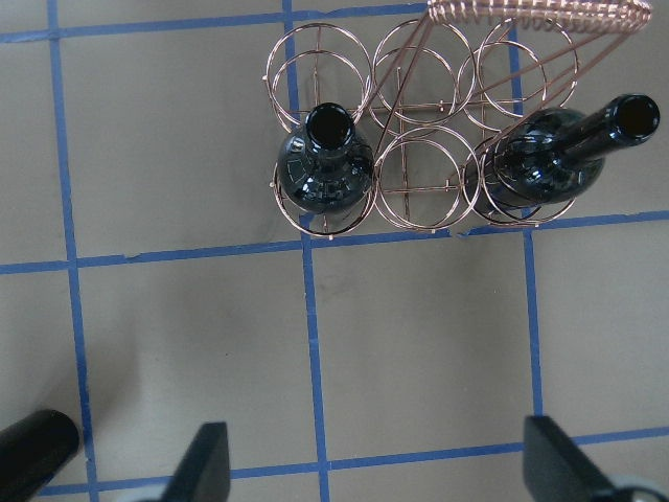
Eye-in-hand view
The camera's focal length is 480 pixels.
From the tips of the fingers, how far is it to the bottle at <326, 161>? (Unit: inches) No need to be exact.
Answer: roughly 7in
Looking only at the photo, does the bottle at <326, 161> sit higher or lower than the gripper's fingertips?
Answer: higher
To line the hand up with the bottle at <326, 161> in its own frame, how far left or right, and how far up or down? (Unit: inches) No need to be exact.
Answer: left by 1in, up by 4in
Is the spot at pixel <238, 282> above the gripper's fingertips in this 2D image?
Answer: yes
